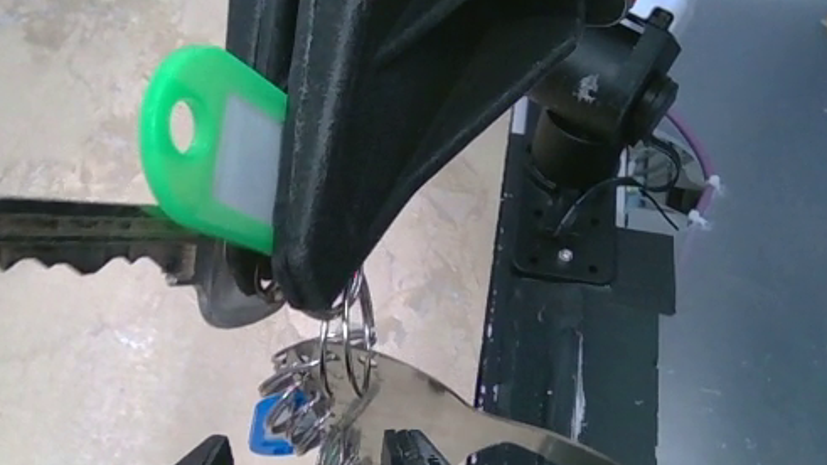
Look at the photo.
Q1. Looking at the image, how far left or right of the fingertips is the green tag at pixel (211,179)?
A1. 1 cm to the left

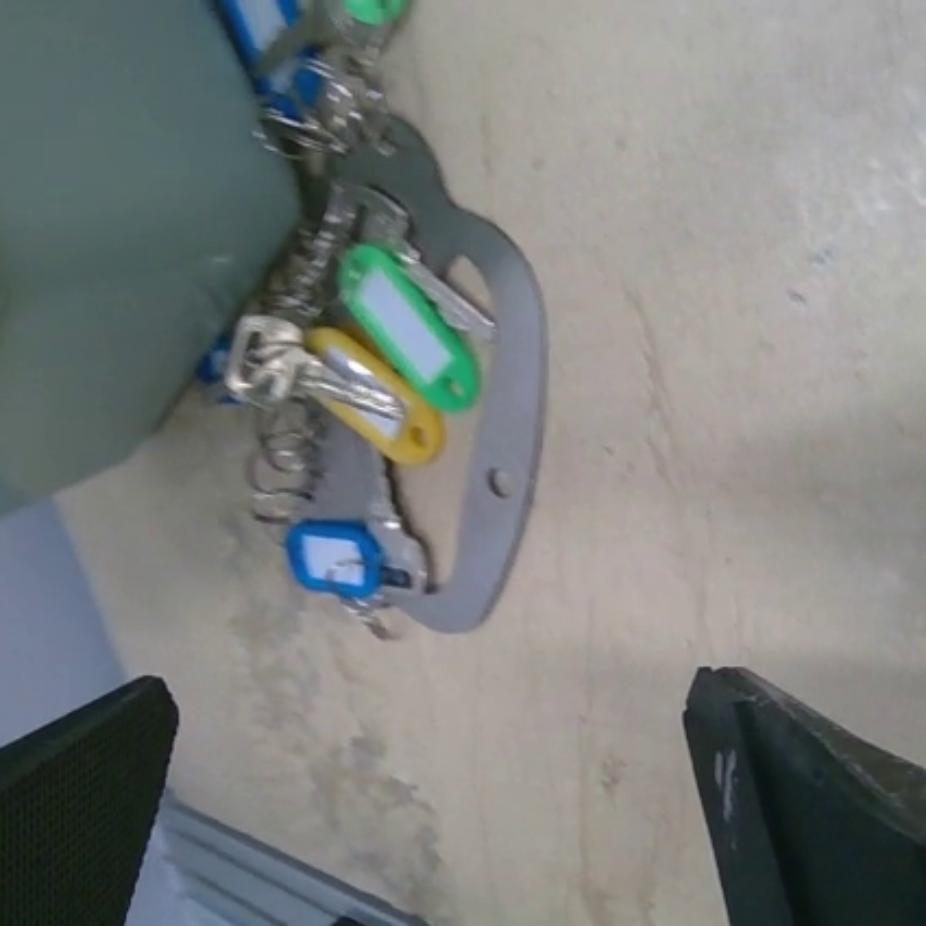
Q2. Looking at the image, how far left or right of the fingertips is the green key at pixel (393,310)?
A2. 2 cm to the left

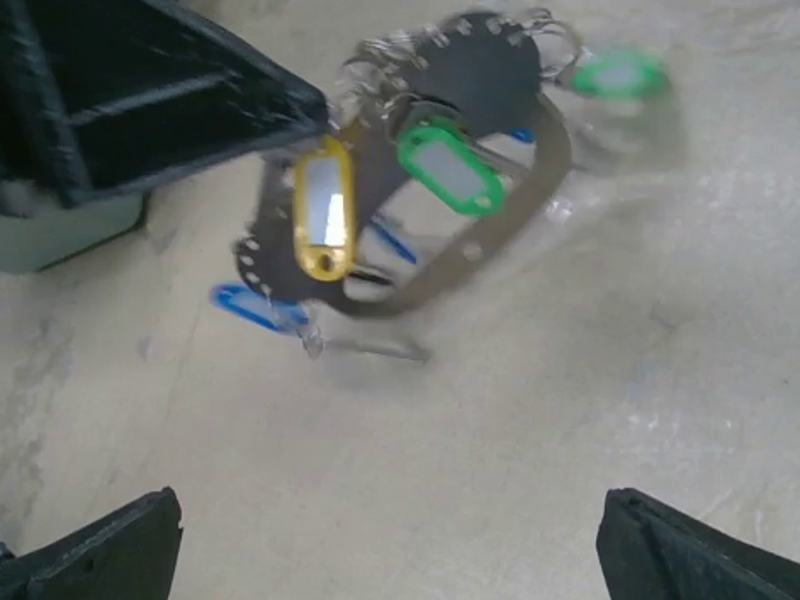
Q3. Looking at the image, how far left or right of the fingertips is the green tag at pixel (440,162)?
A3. 2 cm to the right

